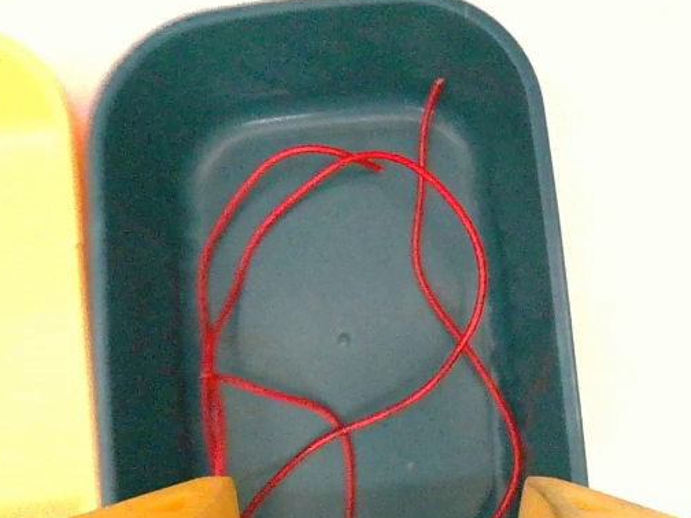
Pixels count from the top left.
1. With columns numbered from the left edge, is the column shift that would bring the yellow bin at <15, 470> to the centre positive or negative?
positive
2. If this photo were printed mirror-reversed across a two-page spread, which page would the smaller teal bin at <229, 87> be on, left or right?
right
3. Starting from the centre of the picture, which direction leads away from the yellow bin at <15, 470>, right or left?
right
